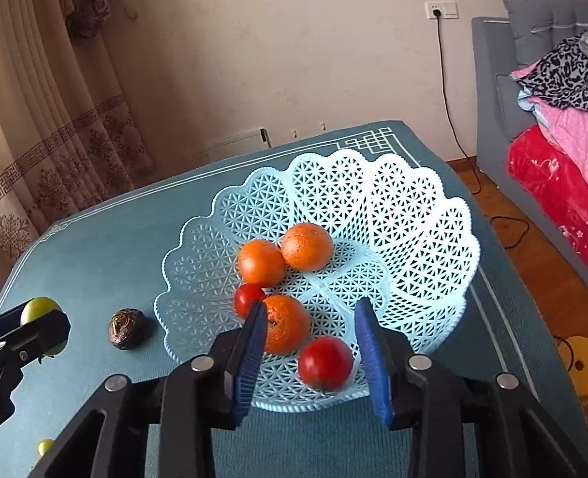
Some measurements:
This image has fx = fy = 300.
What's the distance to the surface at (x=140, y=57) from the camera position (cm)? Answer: Roughly 105.8 cm from the viewpoint.
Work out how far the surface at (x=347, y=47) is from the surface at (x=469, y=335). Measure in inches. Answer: About 52.3 in, straight-line.
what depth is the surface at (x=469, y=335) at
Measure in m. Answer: Close to 0.167 m.
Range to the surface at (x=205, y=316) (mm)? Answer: Looks like 203 mm.
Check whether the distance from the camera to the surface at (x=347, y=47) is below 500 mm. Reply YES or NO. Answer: NO
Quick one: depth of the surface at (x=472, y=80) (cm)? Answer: It's 118.2 cm away.
